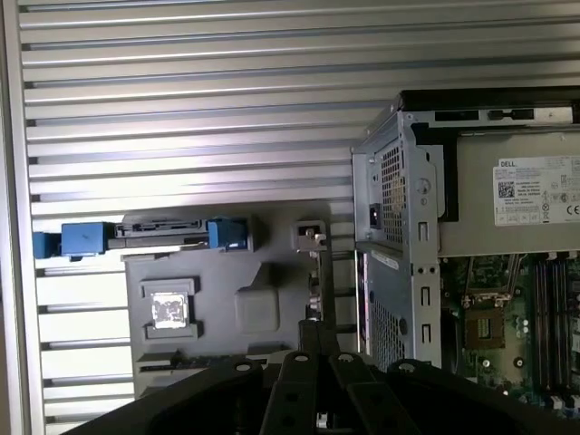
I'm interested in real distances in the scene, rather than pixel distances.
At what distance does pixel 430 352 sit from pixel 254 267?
0.205 metres

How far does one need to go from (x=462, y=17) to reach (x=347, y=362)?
40.9cm

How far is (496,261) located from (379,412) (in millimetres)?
346

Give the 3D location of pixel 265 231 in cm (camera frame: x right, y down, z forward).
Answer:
(-2.6, 1.0, 37.4)

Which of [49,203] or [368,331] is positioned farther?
[49,203]

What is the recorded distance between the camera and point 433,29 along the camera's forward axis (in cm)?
37.9

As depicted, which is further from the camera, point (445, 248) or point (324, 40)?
point (324, 40)

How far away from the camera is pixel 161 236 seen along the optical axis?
22.5 cm

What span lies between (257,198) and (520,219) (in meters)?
0.239

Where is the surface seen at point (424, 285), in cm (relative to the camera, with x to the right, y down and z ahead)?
(7.8, 3.7, 20.9)

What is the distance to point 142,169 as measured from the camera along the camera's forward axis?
37.9 cm

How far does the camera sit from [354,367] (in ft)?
0.358

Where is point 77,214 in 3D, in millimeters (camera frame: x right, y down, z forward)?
(-227, -8, 379)

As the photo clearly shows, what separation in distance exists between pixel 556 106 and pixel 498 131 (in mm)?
34

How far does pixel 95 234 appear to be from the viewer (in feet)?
0.724

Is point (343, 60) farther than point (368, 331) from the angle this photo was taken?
Yes

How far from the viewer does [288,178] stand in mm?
380

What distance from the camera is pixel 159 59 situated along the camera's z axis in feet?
1.239

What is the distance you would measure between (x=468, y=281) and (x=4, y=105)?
52.1cm

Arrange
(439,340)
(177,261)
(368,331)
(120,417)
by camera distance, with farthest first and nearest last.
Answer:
(177,261)
(368,331)
(439,340)
(120,417)

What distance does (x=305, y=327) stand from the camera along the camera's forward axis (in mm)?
153

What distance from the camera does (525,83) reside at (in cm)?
38.0

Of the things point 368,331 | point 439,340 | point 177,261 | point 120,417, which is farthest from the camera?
point 177,261
